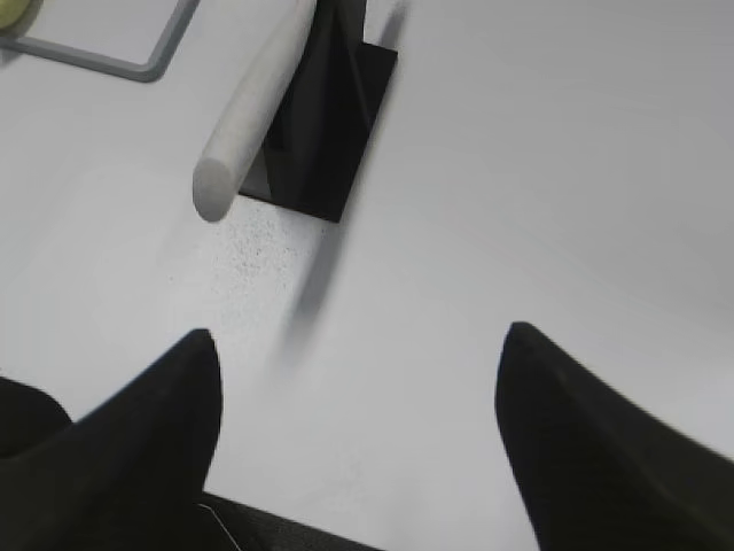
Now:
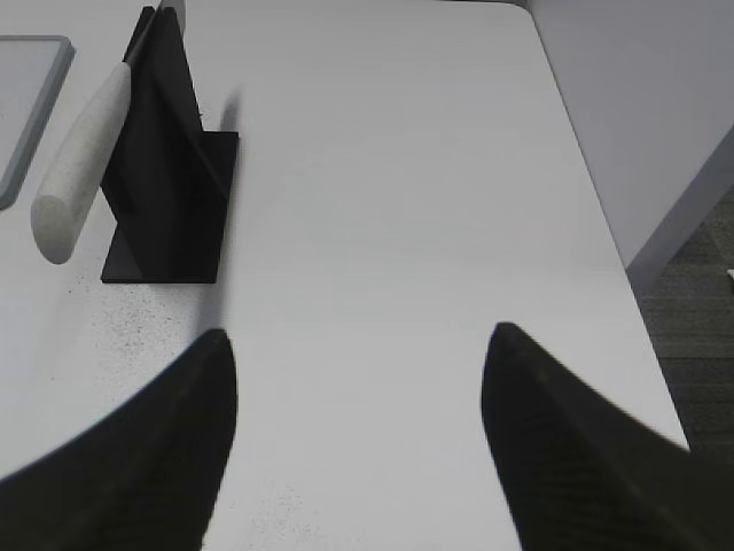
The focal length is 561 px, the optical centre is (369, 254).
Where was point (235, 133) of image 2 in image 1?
[395, 53]
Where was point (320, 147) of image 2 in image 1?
[480, 92]
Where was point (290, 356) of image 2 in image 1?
[393, 324]
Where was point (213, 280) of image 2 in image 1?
[337, 219]
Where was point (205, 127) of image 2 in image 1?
[365, 37]
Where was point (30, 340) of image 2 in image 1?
[159, 232]
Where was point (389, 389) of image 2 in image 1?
[480, 388]
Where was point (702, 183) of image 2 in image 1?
out of view
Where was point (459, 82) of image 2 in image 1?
[661, 45]
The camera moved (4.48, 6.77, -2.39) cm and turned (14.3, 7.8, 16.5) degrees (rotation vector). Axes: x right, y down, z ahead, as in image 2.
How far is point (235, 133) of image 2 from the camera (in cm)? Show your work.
In image 1: (395, 53)
Lens distortion: small
Without the rotation = (395, 53) rotated by (-14.3, -7.8, -16.5) degrees = (284, 210)
Parallax in y = 210 - 133 = 77 px
Pixels from centre = 210 - 254 = -44 px
Depth = (focal length * move down - pixels from centre * move ahead) / parallax = (561 * 6.77 - (-44) * (-2.39)) / 77 = (3797.97 - 105.16) / 77 = 3692.81 / 77 = 48.0 cm
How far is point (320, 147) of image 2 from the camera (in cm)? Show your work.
In image 1: (480, 92)
Lens distortion: small
Without the rotation = (480, 92) rotated by (-14.3, -7.8, -16.5) degrees = (372, 223)
Parallax in y = 223 - 147 = 76 px
Pixels from centre = 223 - 254 = -31 px
Depth = (focal length * move down - pixels from centre * move ahead) / parallax = (561 * 6.77 - (-31) * (-2.39)) / 76 = (3797.97 - 74.09) / 76 = 3723.88 / 76 = 49.0 cm
